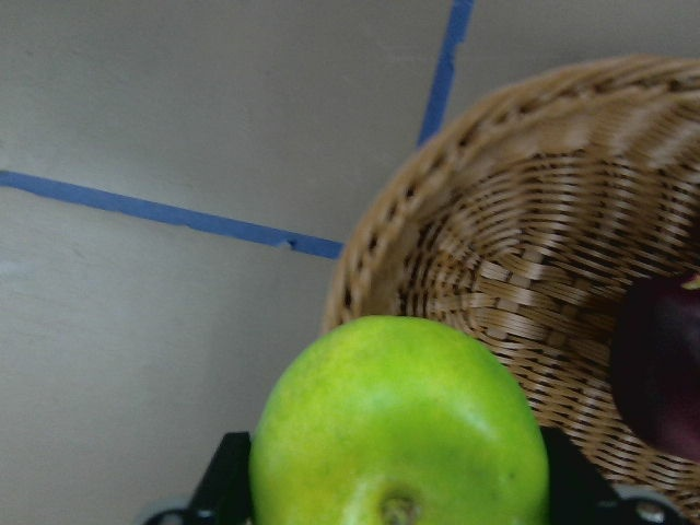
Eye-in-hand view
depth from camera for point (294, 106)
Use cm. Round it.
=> 26
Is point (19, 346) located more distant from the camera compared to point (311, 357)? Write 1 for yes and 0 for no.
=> 1
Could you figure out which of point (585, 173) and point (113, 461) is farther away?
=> point (113, 461)
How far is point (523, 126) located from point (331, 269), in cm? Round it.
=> 13
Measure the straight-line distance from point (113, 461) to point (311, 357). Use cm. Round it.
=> 23
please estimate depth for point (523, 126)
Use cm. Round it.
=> 20
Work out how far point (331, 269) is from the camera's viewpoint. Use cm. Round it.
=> 28
